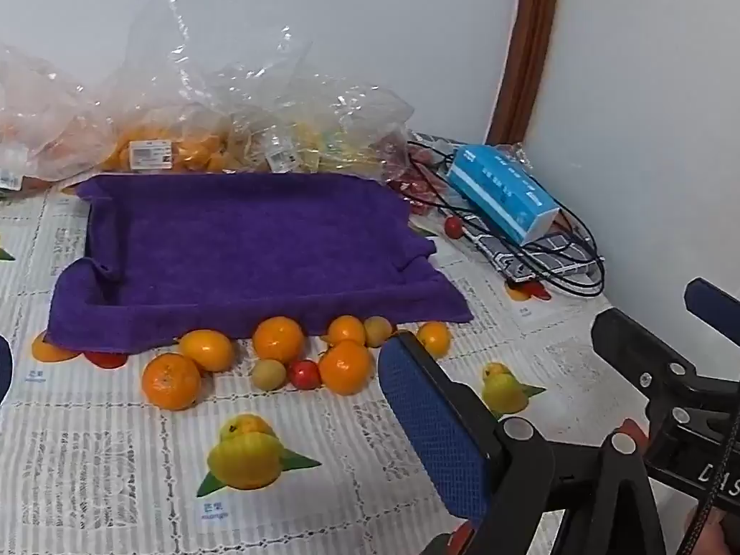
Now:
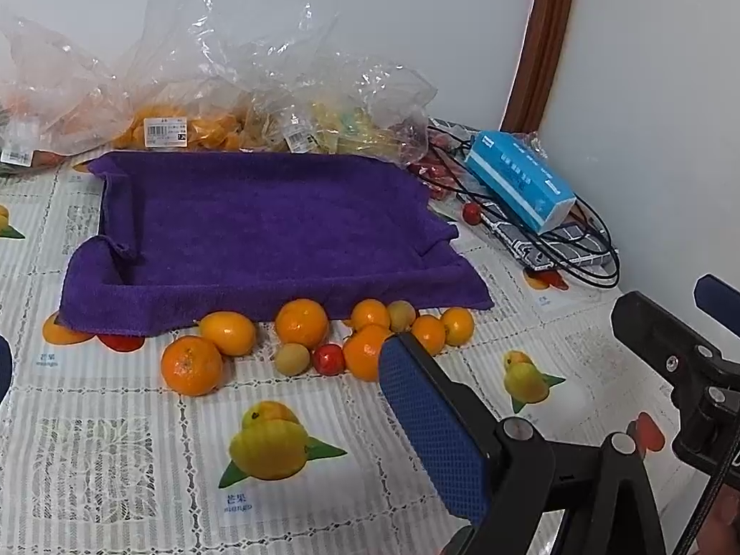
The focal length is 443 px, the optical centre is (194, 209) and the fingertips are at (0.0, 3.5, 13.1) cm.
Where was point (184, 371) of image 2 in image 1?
[163, 386]
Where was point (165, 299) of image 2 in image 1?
[147, 317]
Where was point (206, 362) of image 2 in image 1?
[185, 377]
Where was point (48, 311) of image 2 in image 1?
[37, 330]
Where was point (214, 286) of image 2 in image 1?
[195, 305]
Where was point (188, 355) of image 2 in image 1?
[167, 371]
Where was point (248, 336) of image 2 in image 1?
[226, 353]
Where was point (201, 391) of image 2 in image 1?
[181, 405]
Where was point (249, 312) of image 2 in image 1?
[228, 329]
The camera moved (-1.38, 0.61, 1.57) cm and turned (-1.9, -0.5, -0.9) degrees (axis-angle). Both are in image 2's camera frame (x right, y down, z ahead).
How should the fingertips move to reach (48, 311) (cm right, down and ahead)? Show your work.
Match in image 1: (37, 330)
Lens distortion: small
With the camera's turn undone = (37, 330) rotated by (1.9, 0.5, 0.9) degrees = (41, 312)
Parallax in x = 41 - 48 = -7 px, too small to triangulate
Depth ≈ 34.1 cm
Right of the camera ≈ -11.9 cm
Down from the camera ≈ 8.3 cm
Offset = (right, down, depth) - fingertips = (-11.9, 8.3, 34.1) - (0.0, 3.5, 13.1) = (-11.9, 4.8, 21.0) cm
Between the fingers? no
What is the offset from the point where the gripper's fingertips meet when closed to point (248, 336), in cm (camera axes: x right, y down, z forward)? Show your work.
Match in image 1: (226, 353)
Lens distortion: small
With the camera's turn undone = (226, 353) rotated by (1.9, 0.5, 0.9) degrees = (227, 338)
Parallax in x = 227 - 248 = -21 px
Pixels from centre = 227 - 194 = 33 px
Depth = (focal length * move right - pixels from centre * move ahead) / parallax = (443 * (-1.38) - 33 * 1.57) / (-21) = (-611.34 - 51.81) / (-21) = -663.15 / (-21) = 31.6 cm
Right of the camera ≈ 4.0 cm
Down from the camera ≈ 9.4 cm
Offset = (right, down, depth) - fingertips = (4.0, 9.4, 31.6) - (0.0, 3.5, 13.1) = (4.0, 5.9, 18.5) cm
Between the fingers? no
